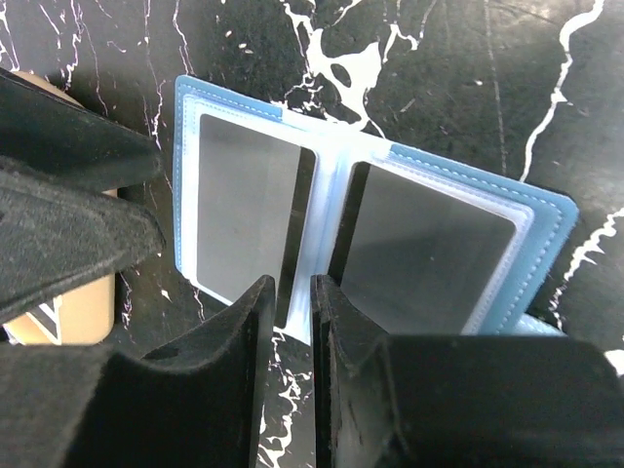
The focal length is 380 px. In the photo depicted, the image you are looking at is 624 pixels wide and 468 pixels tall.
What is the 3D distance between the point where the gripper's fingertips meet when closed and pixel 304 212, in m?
0.027

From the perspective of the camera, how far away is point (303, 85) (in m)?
0.138

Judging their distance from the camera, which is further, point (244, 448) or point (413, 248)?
point (413, 248)

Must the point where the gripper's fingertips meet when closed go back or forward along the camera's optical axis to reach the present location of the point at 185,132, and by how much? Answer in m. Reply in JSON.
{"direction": "forward", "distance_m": 0.019}

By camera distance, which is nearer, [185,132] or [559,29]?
[559,29]

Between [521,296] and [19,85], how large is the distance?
0.588ft

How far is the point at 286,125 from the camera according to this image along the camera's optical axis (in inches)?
5.68

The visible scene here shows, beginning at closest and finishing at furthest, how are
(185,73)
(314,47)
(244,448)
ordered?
1. (244,448)
2. (314,47)
3. (185,73)

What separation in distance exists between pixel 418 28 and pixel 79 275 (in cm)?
11.5

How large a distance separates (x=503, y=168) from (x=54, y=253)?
0.405 feet

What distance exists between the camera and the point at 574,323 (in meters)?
0.120

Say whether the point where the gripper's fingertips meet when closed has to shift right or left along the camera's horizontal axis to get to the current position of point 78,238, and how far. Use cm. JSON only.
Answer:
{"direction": "left", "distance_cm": 4.8}

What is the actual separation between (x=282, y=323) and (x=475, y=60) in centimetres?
13.0

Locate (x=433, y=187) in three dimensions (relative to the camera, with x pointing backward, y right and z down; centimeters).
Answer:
(-12.2, 3.9, -1.6)

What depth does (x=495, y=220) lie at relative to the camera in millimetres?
116

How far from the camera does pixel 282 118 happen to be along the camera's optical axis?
0.145m

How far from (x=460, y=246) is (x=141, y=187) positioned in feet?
0.547

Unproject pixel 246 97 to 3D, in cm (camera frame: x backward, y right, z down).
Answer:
(-15.0, -2.6, -5.5)

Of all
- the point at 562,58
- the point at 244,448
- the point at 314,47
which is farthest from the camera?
the point at 314,47

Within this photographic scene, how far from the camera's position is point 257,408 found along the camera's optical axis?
0.103m

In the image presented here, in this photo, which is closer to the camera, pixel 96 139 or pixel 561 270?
pixel 561 270

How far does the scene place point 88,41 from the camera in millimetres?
187

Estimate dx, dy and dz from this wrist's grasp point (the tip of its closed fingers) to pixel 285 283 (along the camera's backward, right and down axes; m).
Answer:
(-0.019, -0.004, 0.003)

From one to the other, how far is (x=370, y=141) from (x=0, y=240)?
0.106m

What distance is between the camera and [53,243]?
0.291 feet

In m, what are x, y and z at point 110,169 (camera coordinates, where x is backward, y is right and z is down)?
(-0.149, -0.079, -0.027)

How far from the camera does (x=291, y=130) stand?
143 millimetres
